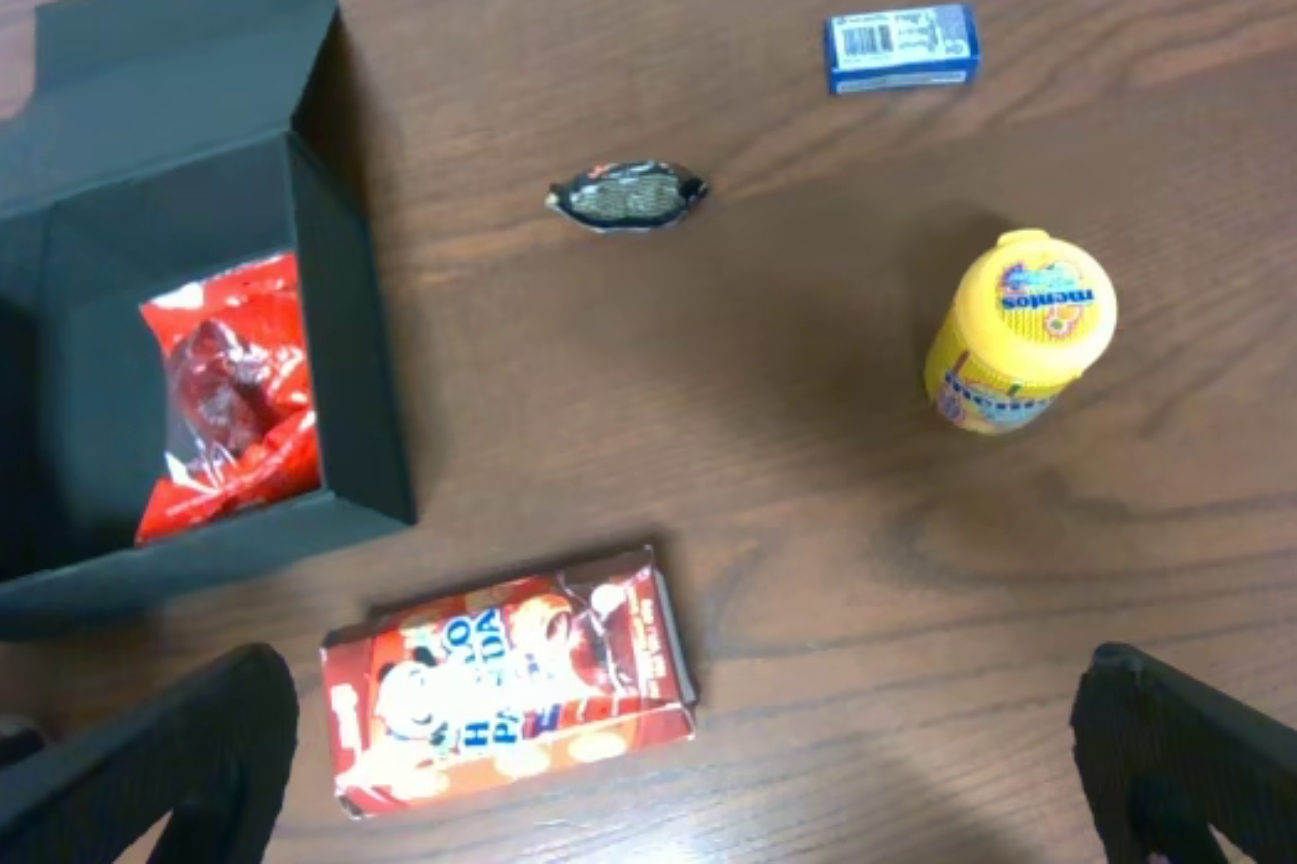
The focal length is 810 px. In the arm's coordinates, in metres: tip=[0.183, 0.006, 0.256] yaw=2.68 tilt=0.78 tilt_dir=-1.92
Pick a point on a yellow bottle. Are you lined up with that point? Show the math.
Yellow bottle: at (1030, 320)
Spot straight below the gripper: (753, 708)
Error right in the image ≈ 0.106 m
Error up in the image ≈ 0.132 m
Image right, in the arm's axes = (cos(yaw), sin(yaw)) = (cos(2.68), sin(2.68)) = (-0.895, 0.445)
Image up, in the arm's axes = (-sin(yaw), cos(yaw)) = (-0.445, -0.895)
Move = error right × image right + error up × image up = 0.106 × (-0.895, 0.445) + 0.132 × (-0.445, -0.895) = (-0.154, -0.071) m
Goal = tip + move = (0.183, 0.006) + (-0.154, -0.071) = (0.029, -0.065) m
Length of the move = √((-0.154)² + (-0.071)²) = 0.170 m
Lined up (within 0.02 m)? 0.170 ≥ 0.02, so no
